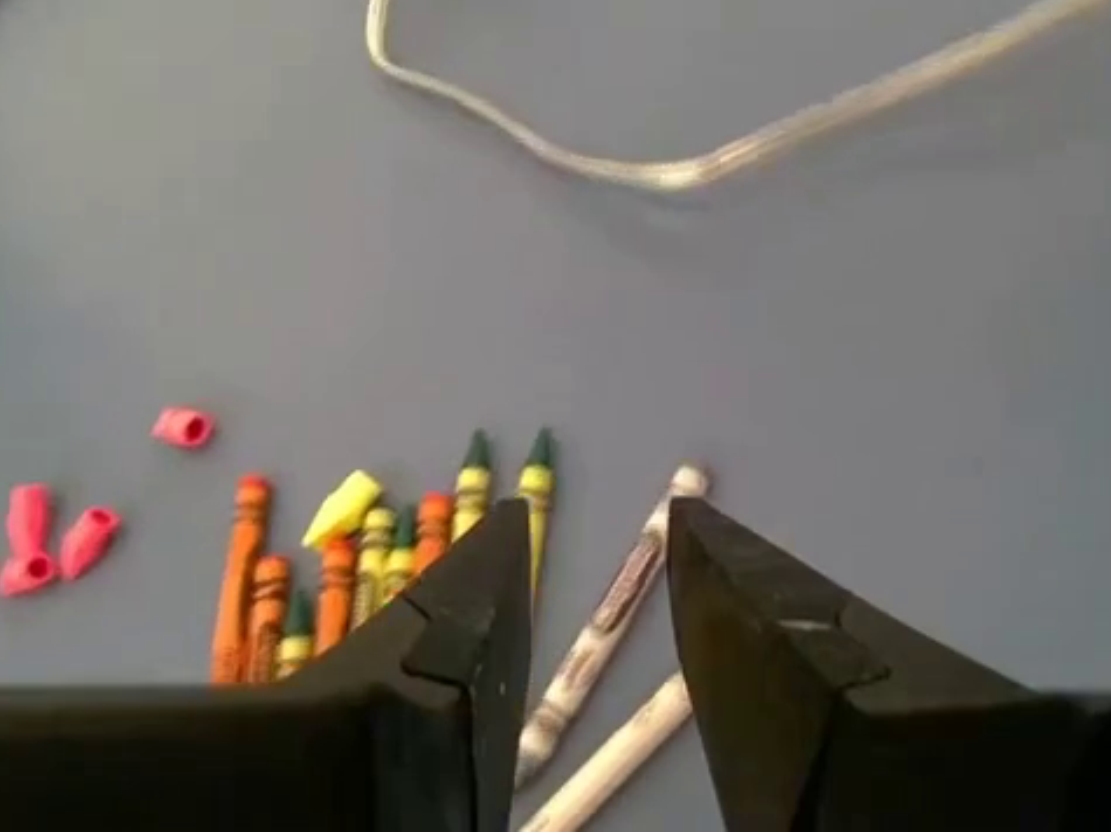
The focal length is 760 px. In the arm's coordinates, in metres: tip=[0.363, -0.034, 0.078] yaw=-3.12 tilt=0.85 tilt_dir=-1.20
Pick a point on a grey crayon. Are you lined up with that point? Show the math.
Grey crayon: at (606, 622)
Where the gripper would land, going straight down: (707, 623)
Gap right in the image ≈ -0.023 m
Gap up in the image ≈ 0.000 m
Image right, in the arm's axes = (cos(yaw), sin(yaw)) = (cos(-3.12), sin(-3.12)) = (-1.000, -0.022)
Image up, in the arm's axes = (-sin(yaw), cos(yaw)) = (0.022, -1.000)
Move = gap right × image right + gap up × image up = -0.023 × (-1.000, -0.022) + 0.000 × (0.022, -1.000) = (0.023, 0.001) m
Target = tip + move = (0.363, -0.034) + (0.023, 0.001) = (0.386, -0.033) m
Length of the move = √(0.023² + 0.001²) = 0.023 m
Lined up (within 0.02 m)? 0.023 ≥ 0.02, so no
